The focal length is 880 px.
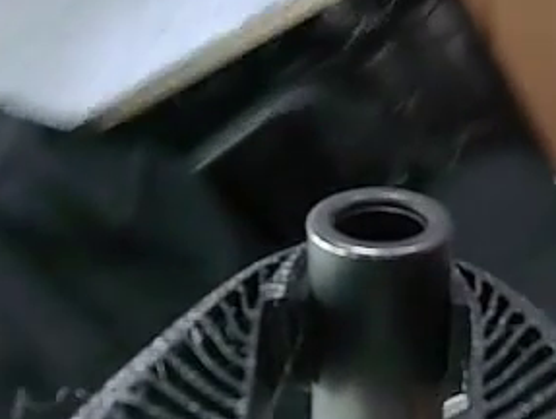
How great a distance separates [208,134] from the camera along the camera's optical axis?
81.2 centimetres

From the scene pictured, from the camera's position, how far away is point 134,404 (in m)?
0.101

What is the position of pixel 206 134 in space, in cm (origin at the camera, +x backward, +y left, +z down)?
(-81.3, 6.5, -6.8)

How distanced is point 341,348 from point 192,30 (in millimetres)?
668

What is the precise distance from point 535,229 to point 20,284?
1.459ft

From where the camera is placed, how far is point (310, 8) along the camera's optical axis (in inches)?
28.44

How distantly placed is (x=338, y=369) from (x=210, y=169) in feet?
2.176

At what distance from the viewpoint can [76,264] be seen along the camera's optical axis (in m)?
0.684

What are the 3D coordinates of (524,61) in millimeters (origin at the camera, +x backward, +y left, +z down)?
(-1180, -341, -205)

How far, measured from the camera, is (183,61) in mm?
740

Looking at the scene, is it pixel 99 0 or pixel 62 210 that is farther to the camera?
pixel 99 0

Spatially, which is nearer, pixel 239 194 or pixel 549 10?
pixel 239 194

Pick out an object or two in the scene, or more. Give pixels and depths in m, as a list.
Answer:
- sleeve (376, 355): 0.123 m

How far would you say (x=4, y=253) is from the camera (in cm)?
64.3

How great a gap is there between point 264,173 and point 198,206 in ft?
0.237

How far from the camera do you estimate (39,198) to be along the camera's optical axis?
2.162 feet

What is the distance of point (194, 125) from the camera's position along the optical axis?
0.806 meters
